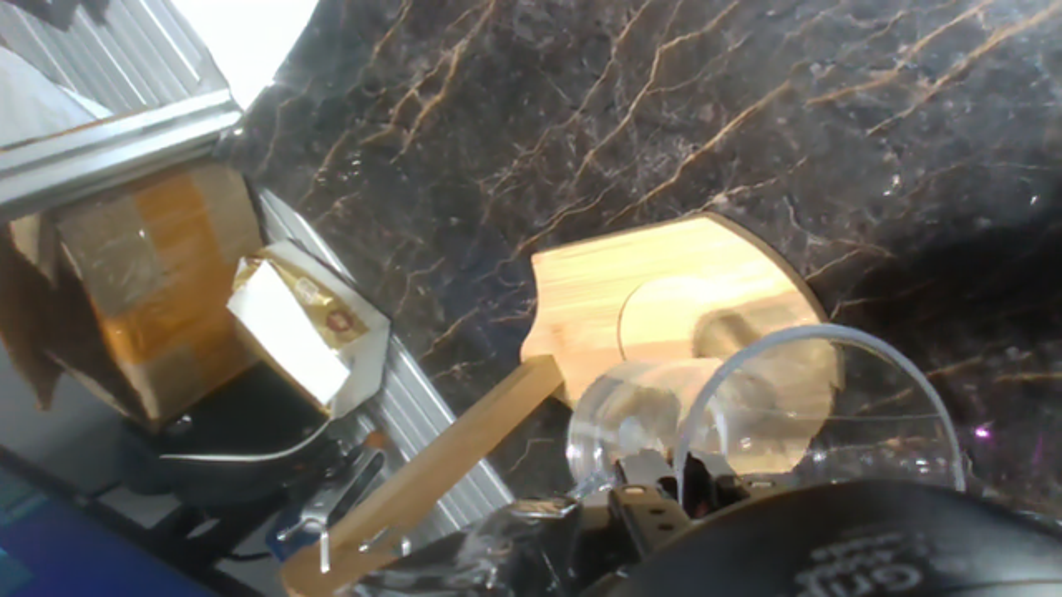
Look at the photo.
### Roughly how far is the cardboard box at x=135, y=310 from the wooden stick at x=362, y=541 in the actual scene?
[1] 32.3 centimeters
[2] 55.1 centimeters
1

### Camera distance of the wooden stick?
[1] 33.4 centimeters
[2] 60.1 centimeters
1

